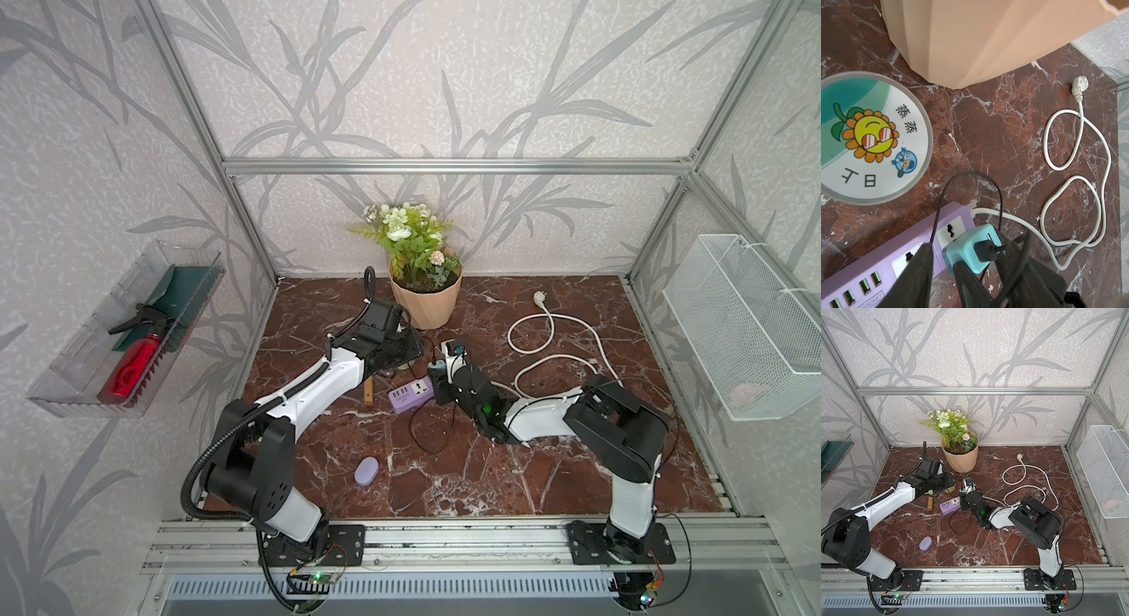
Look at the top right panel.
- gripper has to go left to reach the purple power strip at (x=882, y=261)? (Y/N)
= Y.
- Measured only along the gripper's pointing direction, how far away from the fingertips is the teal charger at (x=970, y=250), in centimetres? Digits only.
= 3.3
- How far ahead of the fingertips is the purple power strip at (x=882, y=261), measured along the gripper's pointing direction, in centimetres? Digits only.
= 4.0
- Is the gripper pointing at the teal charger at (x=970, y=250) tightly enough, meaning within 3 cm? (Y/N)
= N.
